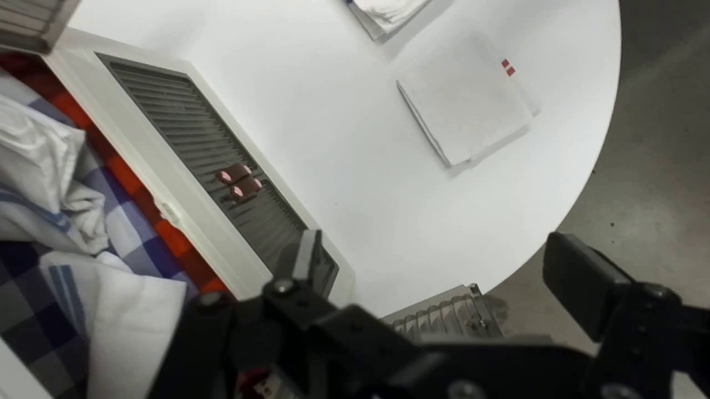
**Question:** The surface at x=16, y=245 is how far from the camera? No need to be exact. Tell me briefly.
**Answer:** About 0.43 m.

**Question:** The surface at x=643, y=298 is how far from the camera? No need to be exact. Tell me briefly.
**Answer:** About 0.11 m.

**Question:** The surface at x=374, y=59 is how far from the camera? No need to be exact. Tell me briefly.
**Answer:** About 0.66 m.

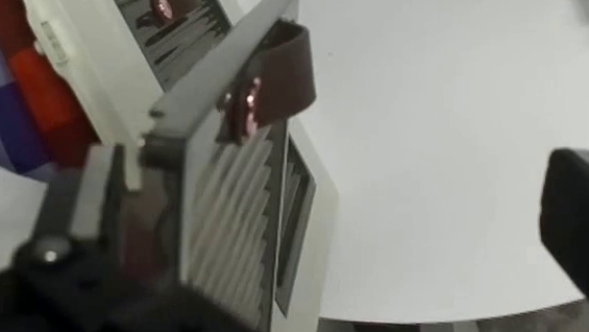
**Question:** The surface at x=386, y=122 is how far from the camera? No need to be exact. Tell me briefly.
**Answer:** About 0.67 m.

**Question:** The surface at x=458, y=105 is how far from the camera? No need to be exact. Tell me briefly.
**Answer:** About 0.65 m.

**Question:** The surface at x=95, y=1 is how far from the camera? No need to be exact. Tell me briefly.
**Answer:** About 0.37 m.

